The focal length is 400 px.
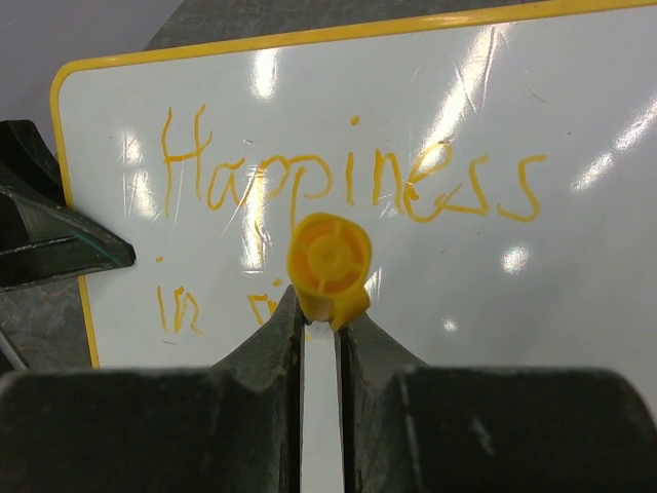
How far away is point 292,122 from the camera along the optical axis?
0.197 metres

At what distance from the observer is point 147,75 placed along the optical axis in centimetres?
21.8

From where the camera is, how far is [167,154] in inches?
8.88

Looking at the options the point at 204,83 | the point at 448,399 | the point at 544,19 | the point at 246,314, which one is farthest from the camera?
the point at 246,314

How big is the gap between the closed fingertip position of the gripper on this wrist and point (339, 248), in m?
0.064

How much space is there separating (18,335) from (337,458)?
0.403 metres

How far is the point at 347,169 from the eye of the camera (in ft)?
0.633

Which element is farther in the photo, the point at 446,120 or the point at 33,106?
the point at 33,106

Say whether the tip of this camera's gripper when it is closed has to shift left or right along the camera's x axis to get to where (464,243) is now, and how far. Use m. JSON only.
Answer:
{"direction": "right", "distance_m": 0.064}

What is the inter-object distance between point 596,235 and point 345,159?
111 millimetres

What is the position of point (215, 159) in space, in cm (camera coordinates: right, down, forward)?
(-6.0, -4.7, 21.6)

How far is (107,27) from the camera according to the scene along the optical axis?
0.599 metres

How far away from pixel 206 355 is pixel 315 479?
100mm

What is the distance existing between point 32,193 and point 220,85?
138 millimetres

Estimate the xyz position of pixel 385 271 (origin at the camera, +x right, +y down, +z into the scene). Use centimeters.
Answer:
(2.9, 1.2, 19.6)

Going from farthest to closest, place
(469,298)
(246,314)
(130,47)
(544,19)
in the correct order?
(130,47) → (246,314) → (469,298) → (544,19)

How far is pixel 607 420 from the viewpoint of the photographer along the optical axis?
3.2 cm

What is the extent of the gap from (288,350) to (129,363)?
0.754 ft

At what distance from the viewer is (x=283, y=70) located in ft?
0.632

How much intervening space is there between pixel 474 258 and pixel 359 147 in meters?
0.073

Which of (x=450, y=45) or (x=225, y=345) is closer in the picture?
(x=450, y=45)

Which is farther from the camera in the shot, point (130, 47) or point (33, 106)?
point (130, 47)

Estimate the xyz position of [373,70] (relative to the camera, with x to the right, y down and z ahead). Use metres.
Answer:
(0.021, -0.079, 0.178)

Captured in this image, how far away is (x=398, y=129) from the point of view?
0.592 ft

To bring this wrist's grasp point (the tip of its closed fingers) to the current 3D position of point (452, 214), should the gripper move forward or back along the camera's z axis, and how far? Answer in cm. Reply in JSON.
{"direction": "forward", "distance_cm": 3.0}

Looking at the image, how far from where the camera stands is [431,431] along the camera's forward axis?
0.033 m

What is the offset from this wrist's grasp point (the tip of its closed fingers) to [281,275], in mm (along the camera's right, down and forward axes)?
(-22, -3, 68)
